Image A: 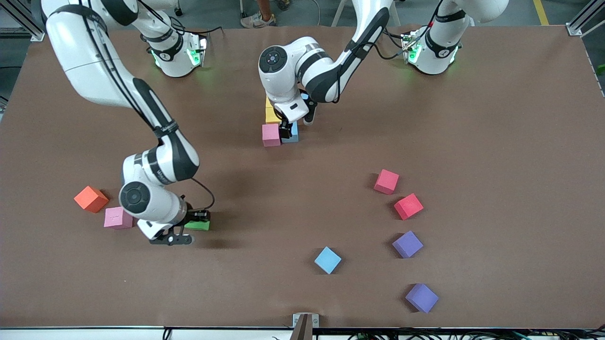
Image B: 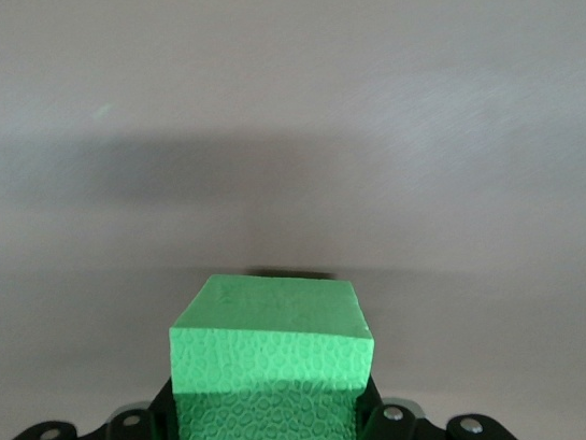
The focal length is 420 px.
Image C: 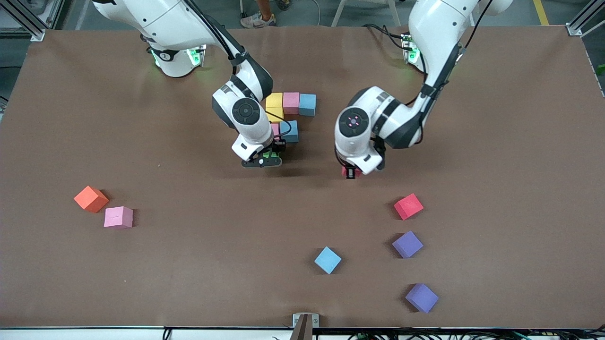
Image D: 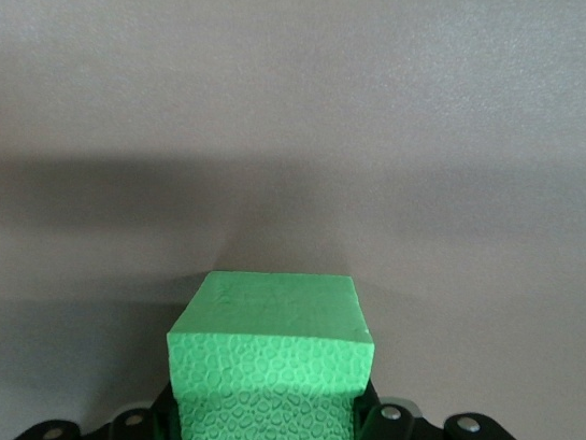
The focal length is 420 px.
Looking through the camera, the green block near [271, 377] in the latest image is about 11.9 centimeters away.
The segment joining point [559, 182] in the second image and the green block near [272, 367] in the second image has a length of 15.1 centimeters.
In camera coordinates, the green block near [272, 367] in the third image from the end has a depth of 12.0 centimeters.
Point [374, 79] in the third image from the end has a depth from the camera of 17.8 centimeters.
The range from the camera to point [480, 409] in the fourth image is 18.4 centimeters.
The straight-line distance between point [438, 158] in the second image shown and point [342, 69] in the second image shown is 5.7 centimeters.
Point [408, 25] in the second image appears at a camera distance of 17.4 centimeters.
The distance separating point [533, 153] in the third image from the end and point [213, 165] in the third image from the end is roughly 14.2 centimeters.
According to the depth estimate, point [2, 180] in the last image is 17.3 centimeters from the camera.
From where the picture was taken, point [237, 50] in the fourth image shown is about 15.7 centimeters away.
